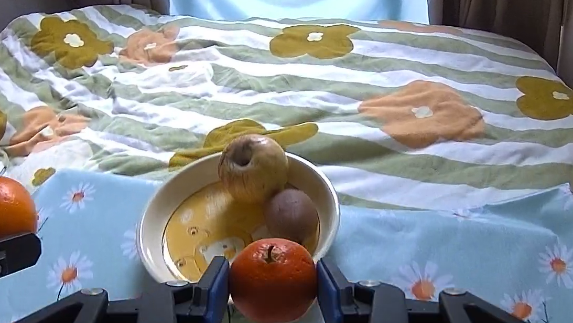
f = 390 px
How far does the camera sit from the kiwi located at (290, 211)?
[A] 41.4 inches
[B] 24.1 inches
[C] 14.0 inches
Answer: C
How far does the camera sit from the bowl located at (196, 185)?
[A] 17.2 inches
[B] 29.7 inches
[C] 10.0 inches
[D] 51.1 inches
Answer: A
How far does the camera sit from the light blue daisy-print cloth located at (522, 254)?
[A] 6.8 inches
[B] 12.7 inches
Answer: B
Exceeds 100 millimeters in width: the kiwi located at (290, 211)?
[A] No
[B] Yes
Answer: A
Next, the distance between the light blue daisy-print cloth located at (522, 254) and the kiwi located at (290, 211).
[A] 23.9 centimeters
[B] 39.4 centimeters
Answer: A
